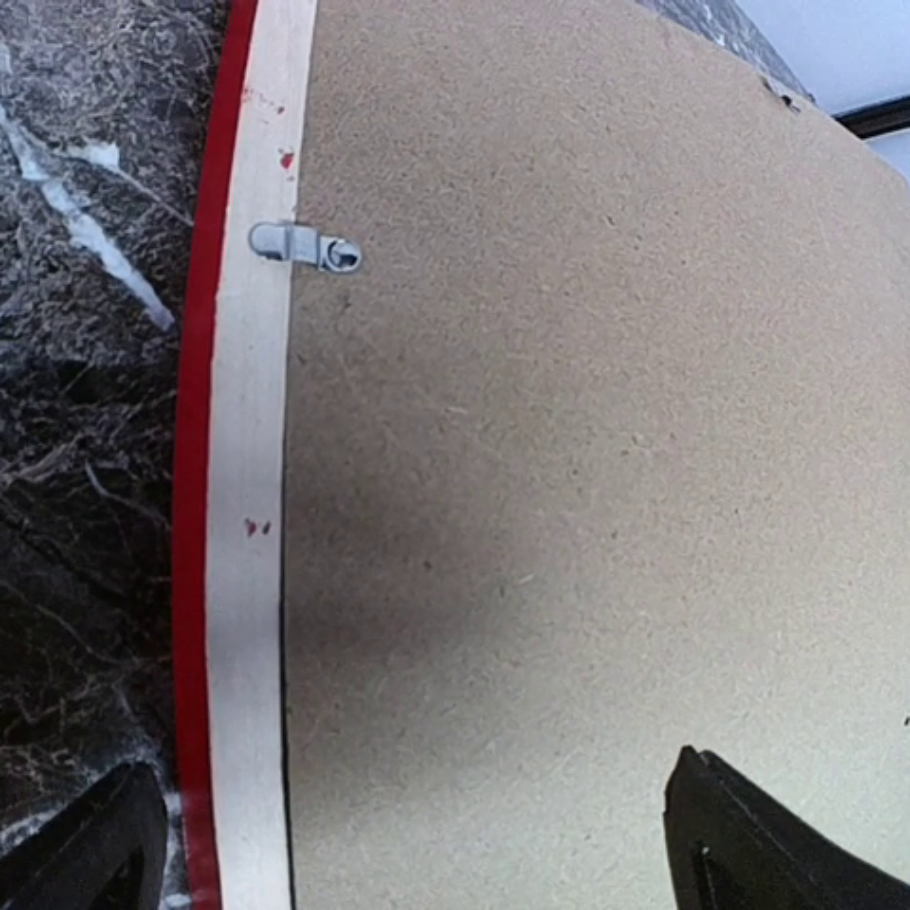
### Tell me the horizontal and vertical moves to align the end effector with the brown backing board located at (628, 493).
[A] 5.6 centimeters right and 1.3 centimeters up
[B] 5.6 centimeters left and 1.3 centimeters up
[A]

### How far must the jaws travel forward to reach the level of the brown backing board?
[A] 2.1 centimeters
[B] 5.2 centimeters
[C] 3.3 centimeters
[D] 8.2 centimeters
[D]

